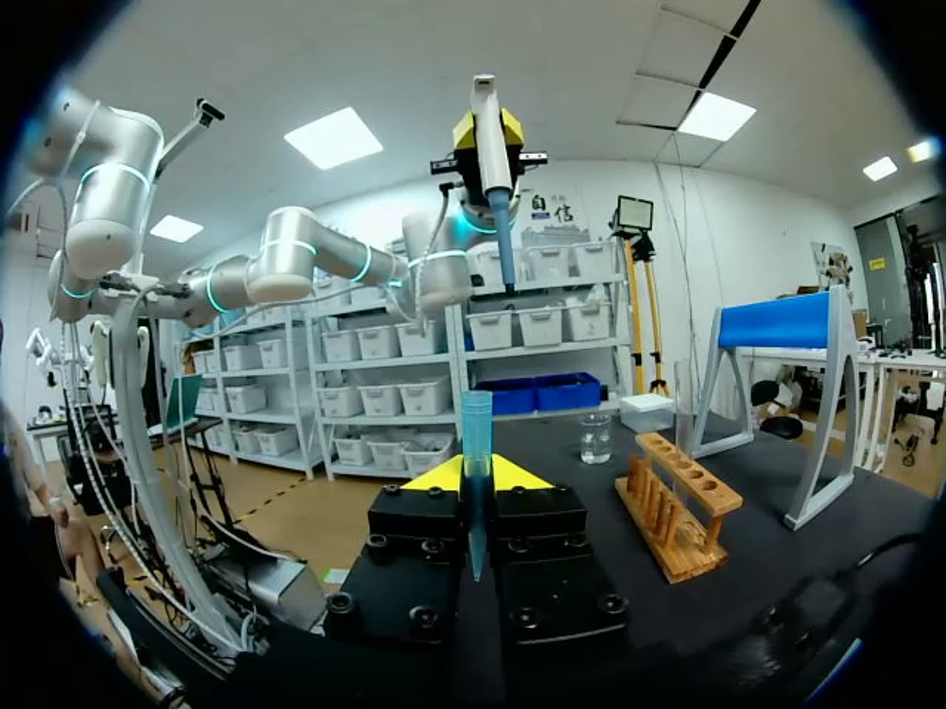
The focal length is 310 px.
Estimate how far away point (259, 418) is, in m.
2.29
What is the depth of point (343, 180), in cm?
246.5
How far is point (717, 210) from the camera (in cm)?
228.2
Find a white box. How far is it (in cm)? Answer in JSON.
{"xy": [491, 328], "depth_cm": 196.8}
